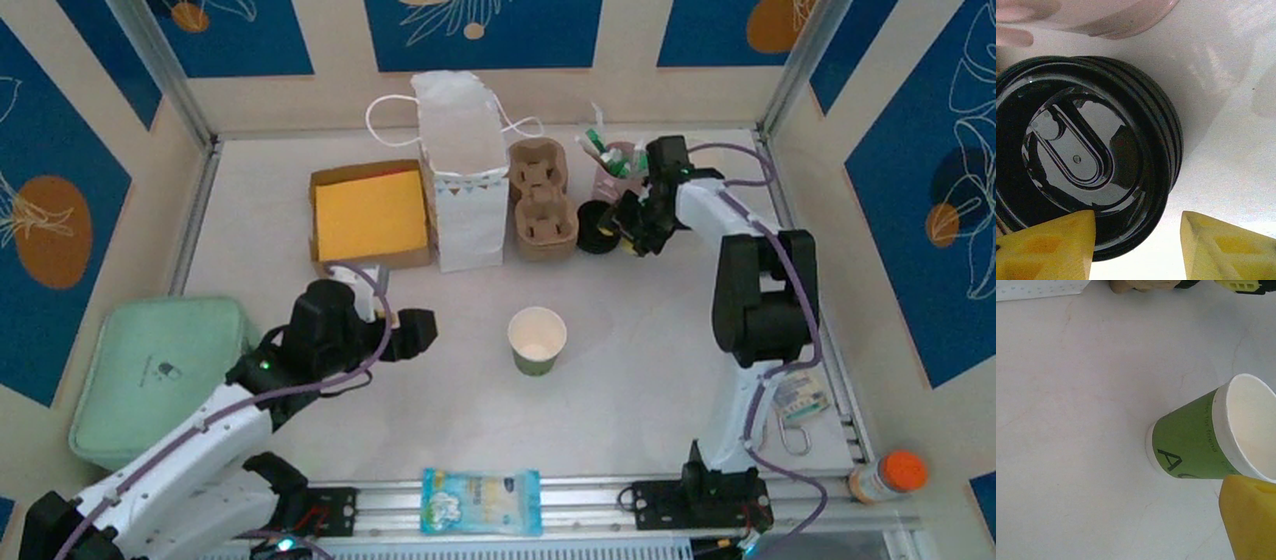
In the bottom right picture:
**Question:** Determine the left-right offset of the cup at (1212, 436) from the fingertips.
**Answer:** 3.3 inches to the right to line up with the cup at (1212, 436).

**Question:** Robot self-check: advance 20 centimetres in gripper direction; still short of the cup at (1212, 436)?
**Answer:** no

